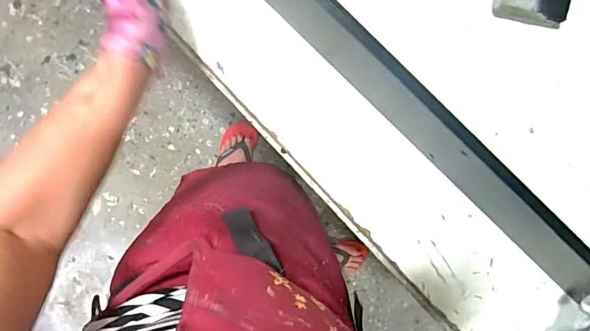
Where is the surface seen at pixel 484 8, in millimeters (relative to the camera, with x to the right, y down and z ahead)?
(191, -159, 445)

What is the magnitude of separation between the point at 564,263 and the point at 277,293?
34.6 cm

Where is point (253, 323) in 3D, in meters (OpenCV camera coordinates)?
(-0.025, 0.094, 0.254)

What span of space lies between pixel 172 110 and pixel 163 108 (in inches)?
1.16

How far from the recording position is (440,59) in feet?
1.512

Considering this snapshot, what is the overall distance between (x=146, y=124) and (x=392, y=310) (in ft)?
3.233

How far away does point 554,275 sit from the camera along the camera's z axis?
47.7cm

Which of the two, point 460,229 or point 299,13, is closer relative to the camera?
point 299,13

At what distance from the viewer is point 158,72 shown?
129.8cm

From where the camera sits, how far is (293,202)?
648mm

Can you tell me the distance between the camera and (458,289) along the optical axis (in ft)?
1.554

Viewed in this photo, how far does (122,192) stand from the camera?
1.346 metres

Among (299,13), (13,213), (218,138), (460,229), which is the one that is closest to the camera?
(13,213)

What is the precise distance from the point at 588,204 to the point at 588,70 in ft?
0.467

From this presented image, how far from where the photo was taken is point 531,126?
18.13 inches

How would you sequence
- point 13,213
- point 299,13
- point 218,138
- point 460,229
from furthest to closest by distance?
point 218,138
point 460,229
point 299,13
point 13,213

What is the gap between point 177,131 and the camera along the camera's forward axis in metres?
1.328

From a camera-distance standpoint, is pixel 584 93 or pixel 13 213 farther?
pixel 584 93

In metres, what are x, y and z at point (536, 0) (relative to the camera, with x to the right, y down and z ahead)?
(0.229, -0.157, 0.419)

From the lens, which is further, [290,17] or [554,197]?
[554,197]

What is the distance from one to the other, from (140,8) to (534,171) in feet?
1.379

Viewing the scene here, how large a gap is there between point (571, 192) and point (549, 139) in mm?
67

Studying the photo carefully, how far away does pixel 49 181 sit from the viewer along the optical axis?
30.9 centimetres
